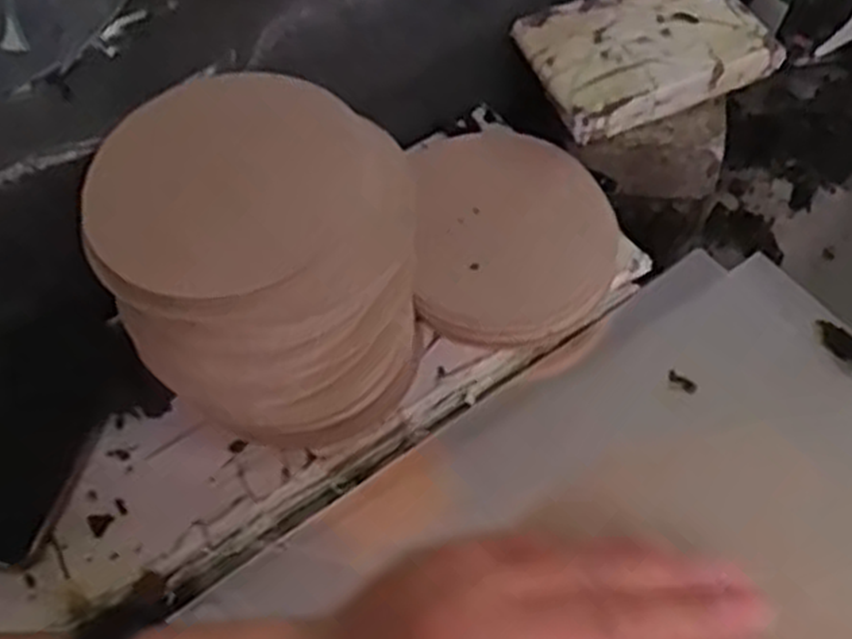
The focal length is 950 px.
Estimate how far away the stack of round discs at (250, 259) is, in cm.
52.3
